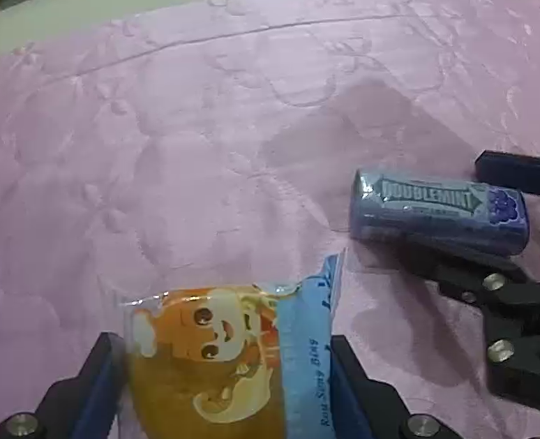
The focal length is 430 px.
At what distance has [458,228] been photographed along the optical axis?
165mm

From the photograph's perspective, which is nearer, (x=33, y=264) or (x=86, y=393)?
(x=86, y=393)

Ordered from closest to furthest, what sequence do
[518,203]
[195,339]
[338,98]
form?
[195,339] → [518,203] → [338,98]

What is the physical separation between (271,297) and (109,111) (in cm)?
16.5

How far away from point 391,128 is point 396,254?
2.98 inches

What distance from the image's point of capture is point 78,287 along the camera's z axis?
17.5cm

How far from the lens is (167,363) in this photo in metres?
0.106

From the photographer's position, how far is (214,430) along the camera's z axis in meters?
0.103

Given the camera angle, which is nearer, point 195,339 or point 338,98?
point 195,339

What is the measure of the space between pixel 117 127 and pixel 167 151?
1.40 inches

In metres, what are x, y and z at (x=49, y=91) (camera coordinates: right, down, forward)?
(-0.137, -0.083, 0.234)

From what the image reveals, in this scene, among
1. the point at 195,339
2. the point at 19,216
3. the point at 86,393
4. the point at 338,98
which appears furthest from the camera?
the point at 338,98

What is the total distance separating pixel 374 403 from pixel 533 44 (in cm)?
31.9

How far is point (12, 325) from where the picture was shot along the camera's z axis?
16.4 cm

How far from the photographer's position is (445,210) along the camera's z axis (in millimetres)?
166

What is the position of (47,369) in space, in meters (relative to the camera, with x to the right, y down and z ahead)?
(-0.093, 0.064, 0.155)

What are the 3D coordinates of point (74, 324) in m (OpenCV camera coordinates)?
(-0.084, 0.046, 0.167)

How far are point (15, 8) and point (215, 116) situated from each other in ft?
4.174

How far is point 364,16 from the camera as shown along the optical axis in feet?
0.898

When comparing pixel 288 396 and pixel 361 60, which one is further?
pixel 361 60

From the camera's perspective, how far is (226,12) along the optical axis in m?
0.272

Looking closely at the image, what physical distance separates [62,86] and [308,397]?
0.763ft

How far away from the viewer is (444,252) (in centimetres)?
15.3
